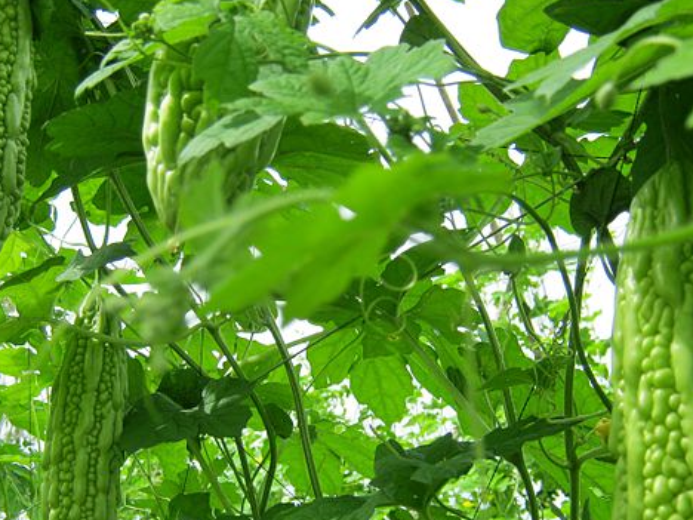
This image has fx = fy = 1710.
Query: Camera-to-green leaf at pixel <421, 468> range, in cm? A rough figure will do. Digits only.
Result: 120
